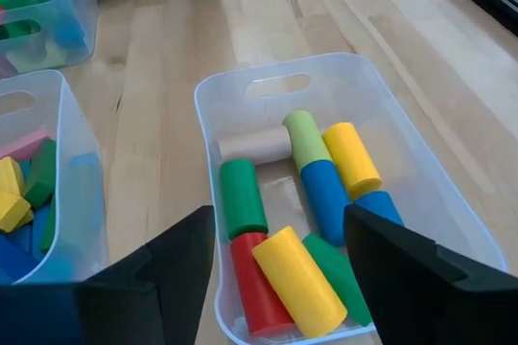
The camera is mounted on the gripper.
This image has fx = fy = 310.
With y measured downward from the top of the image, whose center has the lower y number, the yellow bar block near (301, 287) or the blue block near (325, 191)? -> the blue block
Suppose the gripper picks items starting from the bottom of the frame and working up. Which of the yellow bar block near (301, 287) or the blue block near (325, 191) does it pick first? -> the yellow bar block
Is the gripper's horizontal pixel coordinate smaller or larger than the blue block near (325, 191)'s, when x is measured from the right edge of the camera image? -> larger
